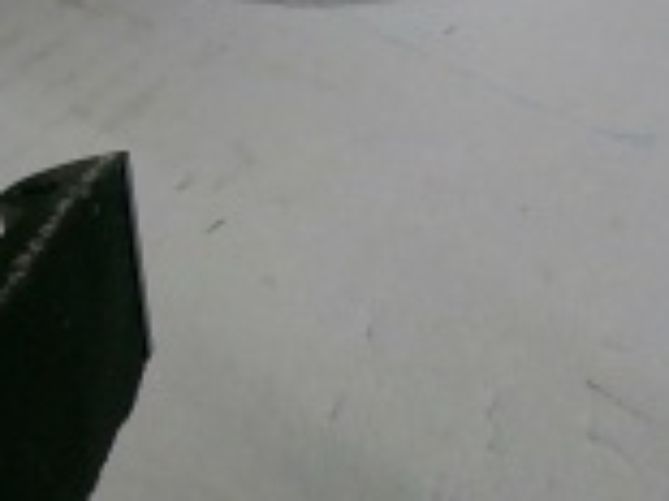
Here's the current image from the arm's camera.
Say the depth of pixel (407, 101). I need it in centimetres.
22.5 centimetres.
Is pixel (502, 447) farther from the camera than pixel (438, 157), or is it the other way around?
Pixel (438, 157), I'd say.
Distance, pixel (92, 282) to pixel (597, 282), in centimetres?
They're about 11.8 centimetres apart.
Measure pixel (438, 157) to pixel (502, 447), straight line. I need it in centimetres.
Approximately 7.4 centimetres.
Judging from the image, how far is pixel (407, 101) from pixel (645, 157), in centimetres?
It comes to 5.7 centimetres.
